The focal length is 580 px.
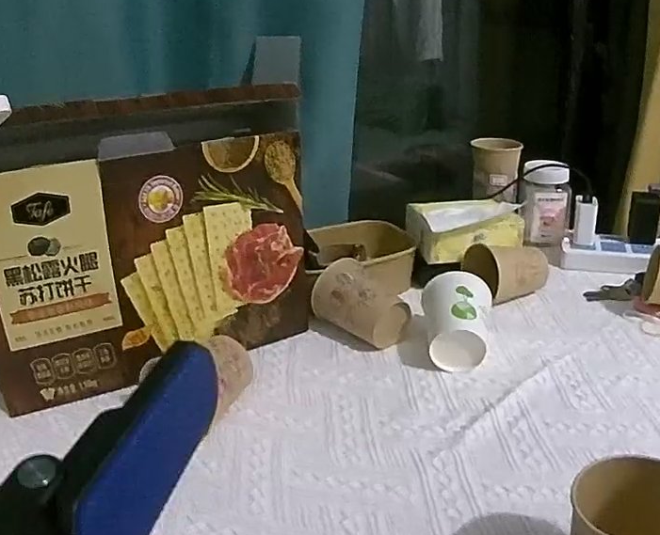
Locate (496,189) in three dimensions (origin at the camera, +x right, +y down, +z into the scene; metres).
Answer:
(0.232, -0.108, 0.780)

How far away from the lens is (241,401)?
20.29 inches

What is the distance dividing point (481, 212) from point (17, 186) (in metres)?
0.52

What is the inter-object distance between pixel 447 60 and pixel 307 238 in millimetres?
949

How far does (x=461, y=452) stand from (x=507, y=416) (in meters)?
0.06

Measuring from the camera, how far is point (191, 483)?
16.35 inches

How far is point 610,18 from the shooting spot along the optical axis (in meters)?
1.09

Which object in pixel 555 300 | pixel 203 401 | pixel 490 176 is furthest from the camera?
pixel 490 176

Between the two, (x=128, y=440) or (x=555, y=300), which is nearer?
(x=128, y=440)

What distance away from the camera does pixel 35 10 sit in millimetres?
458

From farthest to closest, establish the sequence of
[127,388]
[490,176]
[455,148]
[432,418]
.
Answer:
1. [455,148]
2. [490,176]
3. [127,388]
4. [432,418]

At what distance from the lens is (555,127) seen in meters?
1.24

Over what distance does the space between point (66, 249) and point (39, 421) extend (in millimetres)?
160

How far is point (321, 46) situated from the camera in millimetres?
602

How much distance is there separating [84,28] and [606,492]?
22.72 inches

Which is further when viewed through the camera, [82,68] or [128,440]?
[82,68]

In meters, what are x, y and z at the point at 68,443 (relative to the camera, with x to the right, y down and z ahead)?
(-0.230, 0.155, 0.447)

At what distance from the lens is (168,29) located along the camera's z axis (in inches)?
22.55

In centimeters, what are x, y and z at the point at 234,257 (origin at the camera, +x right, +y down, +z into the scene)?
(-9.1, -0.8, 54.7)

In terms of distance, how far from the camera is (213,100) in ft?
1.58

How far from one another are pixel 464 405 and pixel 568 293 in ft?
0.84

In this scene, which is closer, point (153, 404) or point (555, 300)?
point (153, 404)

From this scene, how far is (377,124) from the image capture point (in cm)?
148.0
